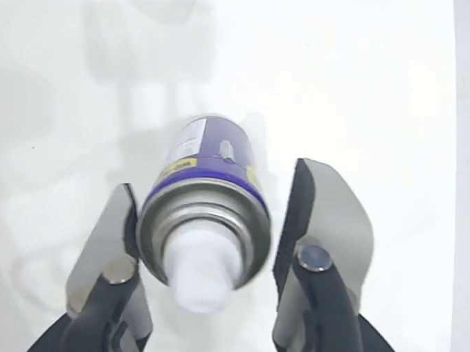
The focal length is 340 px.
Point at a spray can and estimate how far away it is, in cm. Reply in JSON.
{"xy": [203, 223], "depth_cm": 9.7}
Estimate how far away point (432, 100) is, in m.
0.18
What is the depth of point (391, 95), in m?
0.18
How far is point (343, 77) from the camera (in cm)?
18.0
